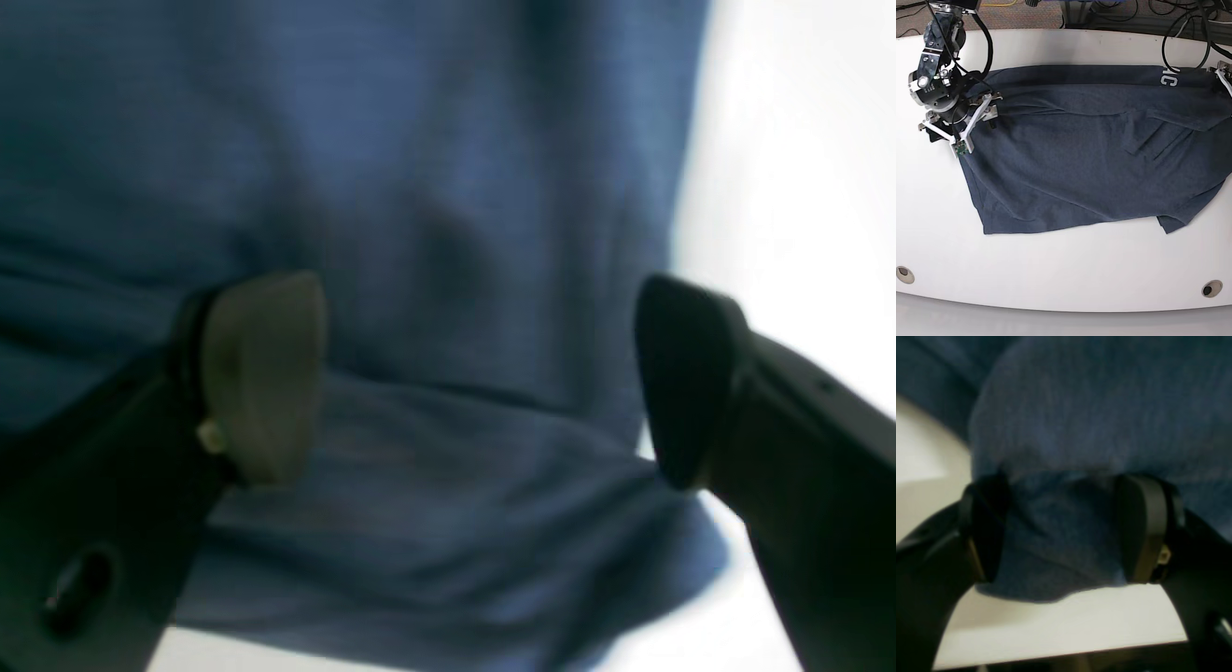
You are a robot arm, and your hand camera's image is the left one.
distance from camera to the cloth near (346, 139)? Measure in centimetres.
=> Approx. 17.1cm.
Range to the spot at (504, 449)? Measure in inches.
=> Approx. 6.2in.
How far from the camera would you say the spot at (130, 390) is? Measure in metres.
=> Approx. 0.070m.
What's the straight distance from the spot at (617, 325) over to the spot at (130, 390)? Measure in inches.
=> Approx. 6.0in.
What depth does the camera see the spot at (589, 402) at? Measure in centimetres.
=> Approx. 17.8cm.
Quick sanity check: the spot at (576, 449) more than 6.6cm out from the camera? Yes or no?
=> Yes.
